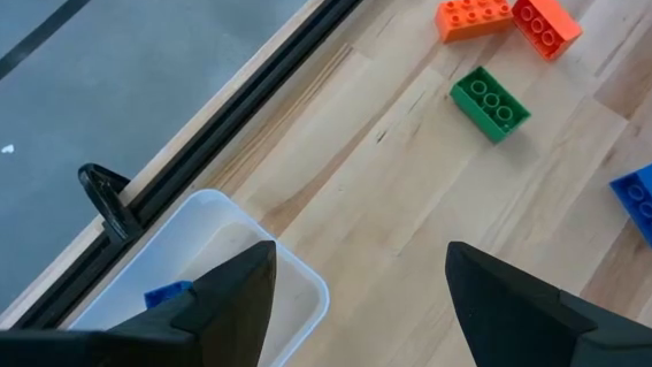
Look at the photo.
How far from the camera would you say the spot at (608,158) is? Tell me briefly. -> The spot at (608,158) has a depth from the camera of 0.326 m.
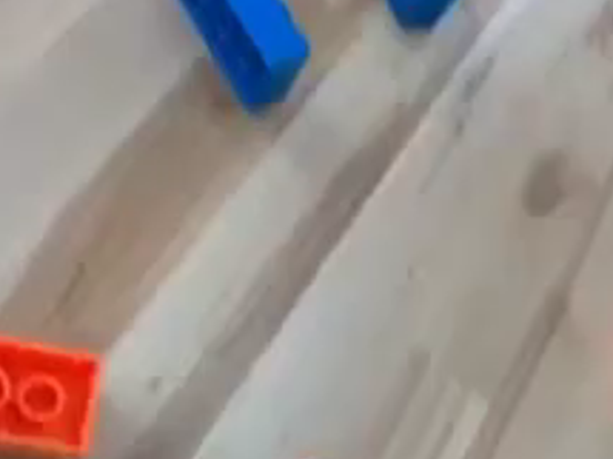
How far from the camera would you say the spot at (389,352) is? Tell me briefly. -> The spot at (389,352) has a depth from the camera of 0.362 m.
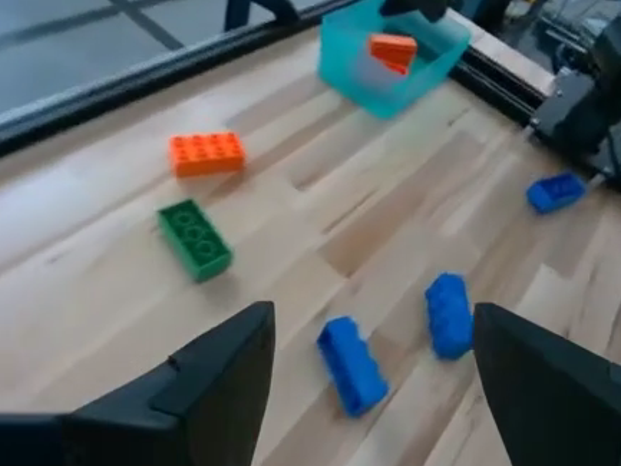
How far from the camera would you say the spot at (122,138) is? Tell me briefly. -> The spot at (122,138) has a depth from the camera of 0.440 m.
